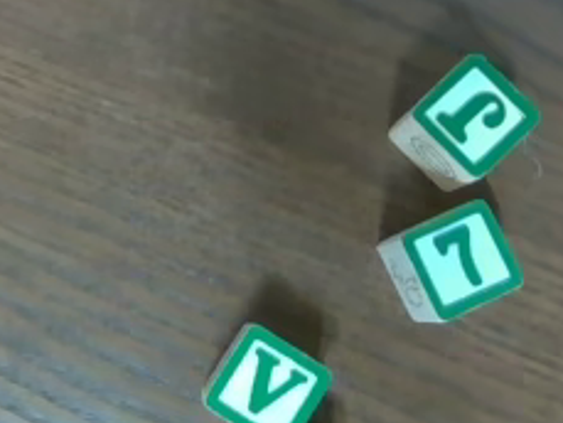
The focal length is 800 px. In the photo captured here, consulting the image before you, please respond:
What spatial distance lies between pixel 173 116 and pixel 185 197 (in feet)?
0.098

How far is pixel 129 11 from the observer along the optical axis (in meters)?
0.290

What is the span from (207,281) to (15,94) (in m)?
0.097

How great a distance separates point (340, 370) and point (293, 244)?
46 mm

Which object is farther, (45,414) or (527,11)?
(527,11)

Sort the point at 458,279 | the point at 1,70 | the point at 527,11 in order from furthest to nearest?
the point at 527,11, the point at 1,70, the point at 458,279

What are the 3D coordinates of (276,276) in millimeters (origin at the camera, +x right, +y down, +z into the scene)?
(-3, 23, 284)

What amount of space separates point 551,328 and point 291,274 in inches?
3.58

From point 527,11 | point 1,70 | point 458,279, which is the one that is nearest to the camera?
point 458,279

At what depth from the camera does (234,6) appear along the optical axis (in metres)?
0.295

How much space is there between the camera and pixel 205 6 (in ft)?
0.964

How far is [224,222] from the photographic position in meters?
0.284

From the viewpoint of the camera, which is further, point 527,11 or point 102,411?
point 527,11

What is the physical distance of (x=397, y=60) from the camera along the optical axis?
0.300 m

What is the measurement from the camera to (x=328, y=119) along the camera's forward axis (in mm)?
294

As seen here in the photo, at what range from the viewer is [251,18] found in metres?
0.295

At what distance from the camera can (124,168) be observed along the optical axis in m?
0.282

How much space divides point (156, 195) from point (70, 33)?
0.068 m

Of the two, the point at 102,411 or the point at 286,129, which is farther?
the point at 286,129

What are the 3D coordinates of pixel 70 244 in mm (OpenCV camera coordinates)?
(-75, 12, 277)

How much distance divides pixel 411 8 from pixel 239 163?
0.083m

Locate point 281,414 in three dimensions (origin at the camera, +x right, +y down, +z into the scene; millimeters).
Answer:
(-1, 63, 248)

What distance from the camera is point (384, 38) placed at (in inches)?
11.81
